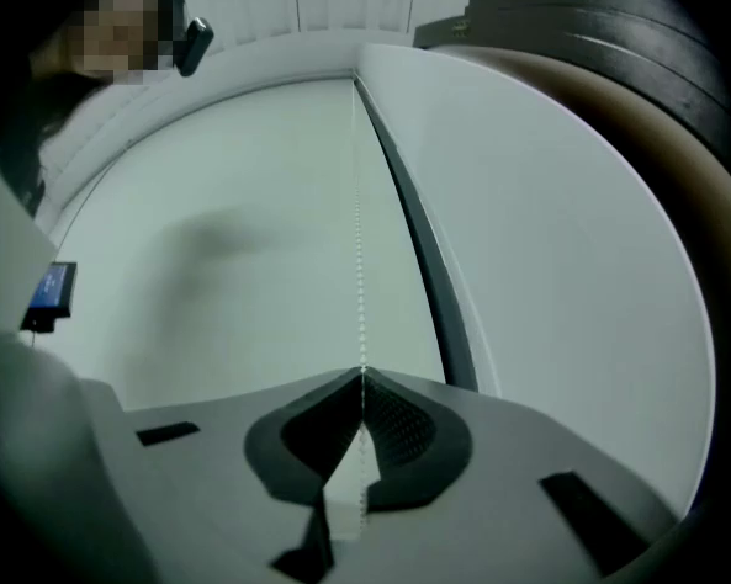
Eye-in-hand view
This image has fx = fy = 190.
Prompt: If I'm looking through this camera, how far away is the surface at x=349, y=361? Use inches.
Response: Close to 9.2 inches.

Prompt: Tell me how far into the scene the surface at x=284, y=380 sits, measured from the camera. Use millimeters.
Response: The camera is 219 millimeters from the surface at x=284, y=380.

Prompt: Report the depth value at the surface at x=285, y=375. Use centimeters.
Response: The depth is 22.0 centimeters.

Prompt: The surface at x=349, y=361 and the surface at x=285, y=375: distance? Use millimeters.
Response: About 85 millimeters, straight-line.

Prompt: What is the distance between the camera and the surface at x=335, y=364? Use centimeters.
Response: 23.1 centimeters or so.

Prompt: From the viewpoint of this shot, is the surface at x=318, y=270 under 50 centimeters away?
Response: yes

